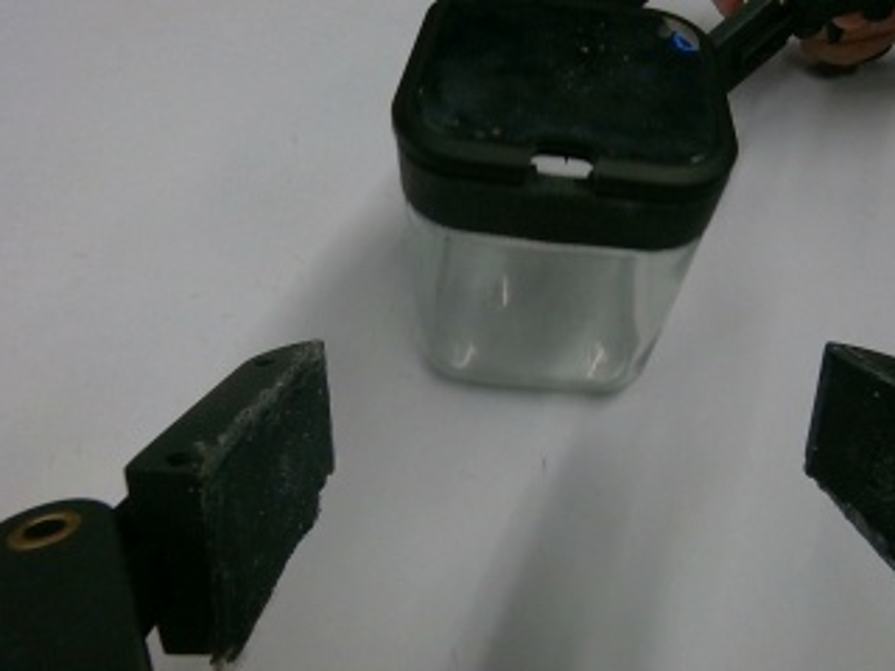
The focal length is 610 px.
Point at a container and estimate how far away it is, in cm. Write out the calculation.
Position in the image: (563, 132)
Opposite edges: (404, 191), (717, 200)
Size in the image = √((717 − 404)² + (200 − 191)²) = 313 px
True size ≈ 6.6 cm
Distance = focal length × true size / size in the image = 610 × 6.6 / 313 = 12.9 cm
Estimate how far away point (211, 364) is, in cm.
18.7
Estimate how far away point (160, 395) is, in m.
0.179
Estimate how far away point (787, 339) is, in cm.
21.0
